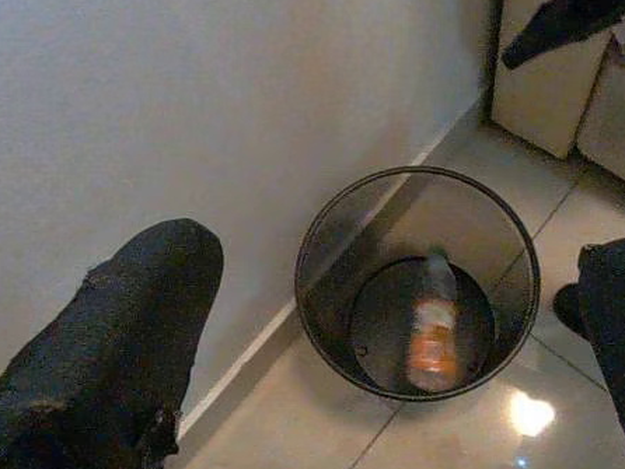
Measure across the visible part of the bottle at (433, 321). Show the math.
Real span ≈ 5.5 cm
Edge pixels: (414, 321), (454, 321)
Apparent span = 454 - 414 = 40 px
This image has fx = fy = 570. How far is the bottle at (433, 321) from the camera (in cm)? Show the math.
Depth = focal length * real span / apparent span = 570 * 5.5 / 40 = 78.4 cm
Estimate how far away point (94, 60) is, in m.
0.32
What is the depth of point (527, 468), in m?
0.72
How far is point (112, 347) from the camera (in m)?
0.06
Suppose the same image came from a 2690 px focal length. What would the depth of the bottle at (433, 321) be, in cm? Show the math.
Depth = focal length * real span / apparent span = 2690 * 5.5 / 40 = 369.9 cm
